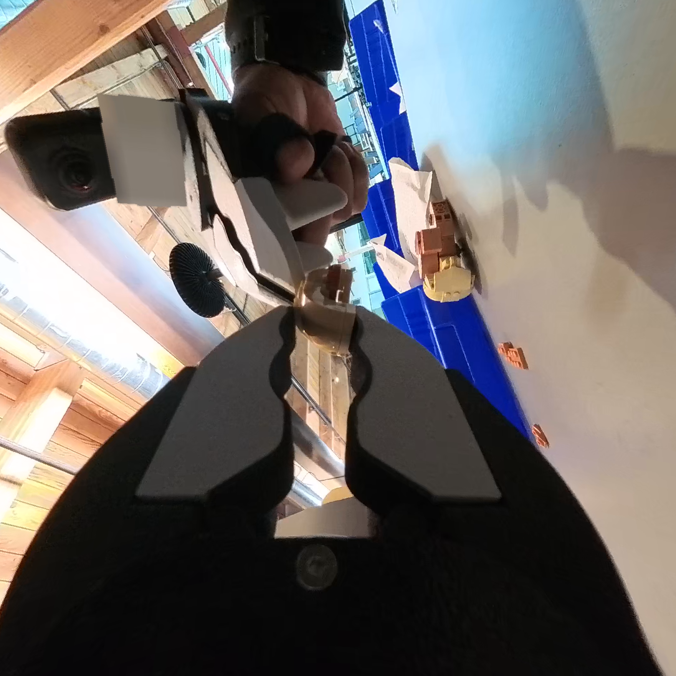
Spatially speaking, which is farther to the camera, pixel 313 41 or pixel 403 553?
pixel 313 41

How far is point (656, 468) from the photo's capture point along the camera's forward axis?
0.415ft

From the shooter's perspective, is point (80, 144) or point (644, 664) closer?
point (644, 664)

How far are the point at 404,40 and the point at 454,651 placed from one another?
425mm

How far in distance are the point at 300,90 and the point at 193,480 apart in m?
0.233

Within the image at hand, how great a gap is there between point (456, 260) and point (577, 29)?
220 mm

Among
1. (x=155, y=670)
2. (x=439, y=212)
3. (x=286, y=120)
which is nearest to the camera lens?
(x=155, y=670)

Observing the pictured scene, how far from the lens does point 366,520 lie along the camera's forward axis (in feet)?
2.110

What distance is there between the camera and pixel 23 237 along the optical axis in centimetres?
189.3

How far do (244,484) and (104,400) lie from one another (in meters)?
3.290

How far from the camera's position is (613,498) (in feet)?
0.564

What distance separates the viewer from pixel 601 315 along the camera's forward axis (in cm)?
13.1

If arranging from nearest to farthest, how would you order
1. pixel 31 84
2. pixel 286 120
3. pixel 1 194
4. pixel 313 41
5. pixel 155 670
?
pixel 155 670 < pixel 286 120 < pixel 313 41 < pixel 31 84 < pixel 1 194

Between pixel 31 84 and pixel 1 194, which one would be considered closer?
pixel 31 84

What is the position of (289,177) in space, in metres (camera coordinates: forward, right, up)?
(0.162, -0.024, 0.077)

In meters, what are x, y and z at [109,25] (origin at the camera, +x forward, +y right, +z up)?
(1.165, -0.821, 1.118)

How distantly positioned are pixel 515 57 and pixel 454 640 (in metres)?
0.180

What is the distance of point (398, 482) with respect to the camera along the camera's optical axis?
6.5cm

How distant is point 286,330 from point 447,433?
0.210 feet

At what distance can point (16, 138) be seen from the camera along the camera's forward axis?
155 millimetres

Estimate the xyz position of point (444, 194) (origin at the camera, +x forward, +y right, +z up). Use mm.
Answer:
(362, 111, 152)

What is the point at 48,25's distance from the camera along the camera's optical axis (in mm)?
1153

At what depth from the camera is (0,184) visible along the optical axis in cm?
171.5
